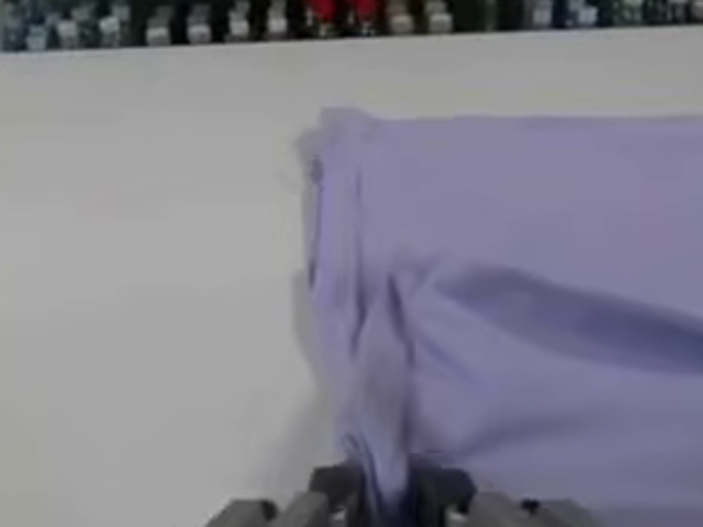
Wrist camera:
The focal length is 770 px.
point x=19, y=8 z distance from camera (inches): 58.6
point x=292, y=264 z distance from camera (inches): 13.5
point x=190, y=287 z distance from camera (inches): 13.0
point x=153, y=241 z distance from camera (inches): 14.2
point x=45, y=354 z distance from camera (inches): 11.7
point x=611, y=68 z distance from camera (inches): 20.8
